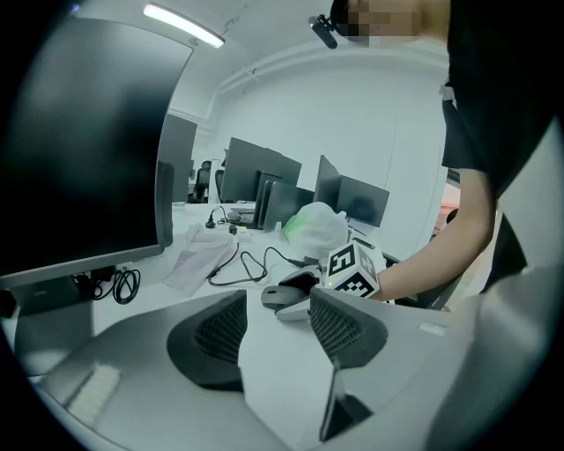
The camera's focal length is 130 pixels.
Input: In three-dimensional space, how far apart are the spot at pixel (x=307, y=178) and the mouse at (x=284, y=297)?
[A] 8 feet [B] 5 feet
Output: B
Input: Estimate the camera's range to the spot at pixel (x=298, y=156).
[A] 9 feet [B] 5 feet
Output: B
Input: Under 2 feet from the camera, the mouse at (x=284, y=297)?
[A] No [B] Yes
Output: B
Input: distance from camera to the spot at pixel (x=307, y=178) in feet? A rough figure will do.
Output: 5 feet.
Input: Depth comparison between the spot at pixel (x=286, y=336) and the spot at pixel (x=347, y=201): which is farther?
[A] the spot at pixel (x=286, y=336) [B] the spot at pixel (x=347, y=201)
Output: B
Input: What is the distance between the camera and the spot at pixel (x=382, y=154)?
[A] 3 feet [B] 2 feet [C] 7 feet
Output: A
Input: From the camera's point of view, is the spot at pixel (x=198, y=139) or the spot at pixel (x=307, y=122) farther away?
[A] the spot at pixel (x=307, y=122) [B] the spot at pixel (x=198, y=139)
Output: B
